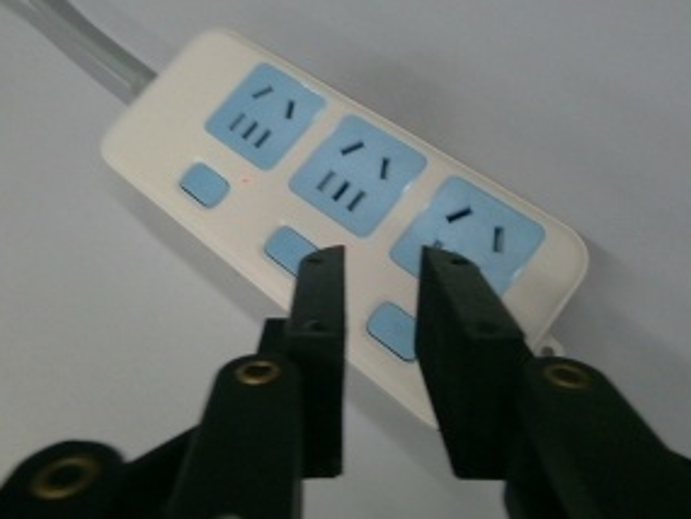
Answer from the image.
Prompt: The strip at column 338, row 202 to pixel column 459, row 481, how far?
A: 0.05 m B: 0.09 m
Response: B

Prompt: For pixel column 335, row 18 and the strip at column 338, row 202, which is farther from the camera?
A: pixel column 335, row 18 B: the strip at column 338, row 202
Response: A

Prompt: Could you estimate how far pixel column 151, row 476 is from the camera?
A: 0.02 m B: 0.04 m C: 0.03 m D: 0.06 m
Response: D

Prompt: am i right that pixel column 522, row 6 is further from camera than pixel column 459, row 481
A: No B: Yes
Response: B

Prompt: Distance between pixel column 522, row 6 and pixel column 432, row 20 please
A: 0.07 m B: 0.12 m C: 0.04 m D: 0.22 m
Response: C

